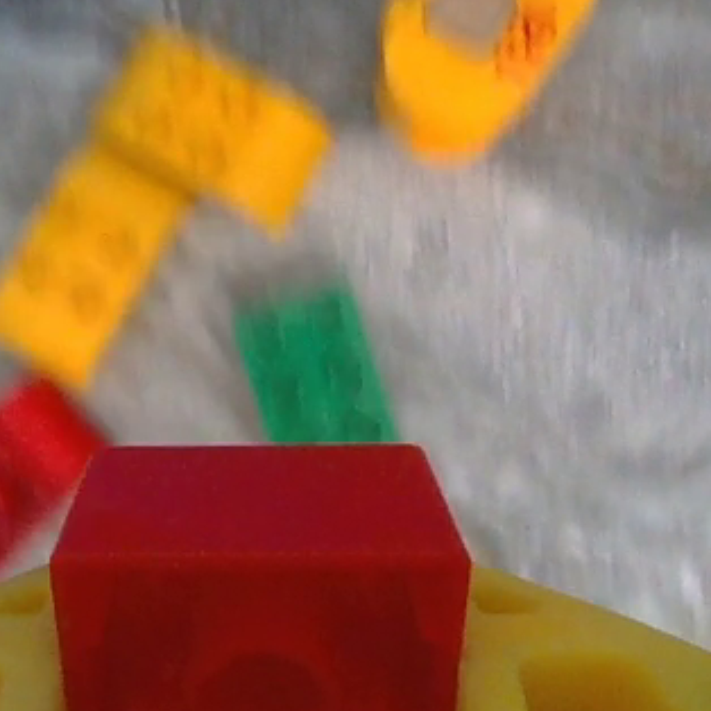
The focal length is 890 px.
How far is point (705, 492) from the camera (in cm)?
23.5
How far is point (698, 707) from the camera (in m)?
0.061
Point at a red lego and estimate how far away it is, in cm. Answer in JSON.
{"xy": [263, 601], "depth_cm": 6.2}
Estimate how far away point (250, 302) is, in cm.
24.6
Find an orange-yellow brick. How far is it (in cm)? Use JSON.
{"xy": [218, 130], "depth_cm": 23.1}
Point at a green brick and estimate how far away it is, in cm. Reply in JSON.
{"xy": [304, 345], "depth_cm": 22.6}
